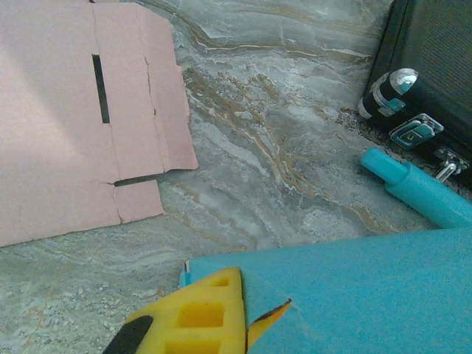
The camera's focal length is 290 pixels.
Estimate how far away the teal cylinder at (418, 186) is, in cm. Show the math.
True size ~ 3.2 cm
Edges: (407, 204), (427, 174)
Size in pixels = sqrt((427 - 407)**2 + (204 - 174)**2) = 36 px
Distance = focal length * true size / size in pixels = 290 * 3.2 / 36 = 25.8 cm
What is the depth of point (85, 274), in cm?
17.6
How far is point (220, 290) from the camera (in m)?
0.075
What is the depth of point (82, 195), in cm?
18.2
